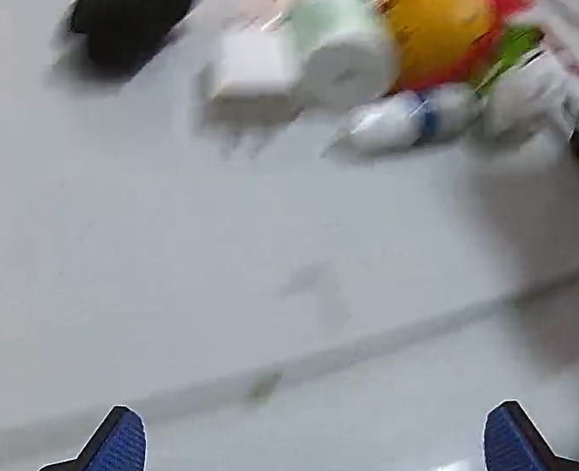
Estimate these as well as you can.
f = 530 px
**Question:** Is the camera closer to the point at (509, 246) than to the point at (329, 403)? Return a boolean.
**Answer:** False

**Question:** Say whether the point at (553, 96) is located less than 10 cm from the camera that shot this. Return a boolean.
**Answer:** False

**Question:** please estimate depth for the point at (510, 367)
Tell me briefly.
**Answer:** Around 17.3 cm.

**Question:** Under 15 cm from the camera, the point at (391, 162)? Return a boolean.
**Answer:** False

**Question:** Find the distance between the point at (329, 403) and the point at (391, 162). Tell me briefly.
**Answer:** 11.4 cm or so.

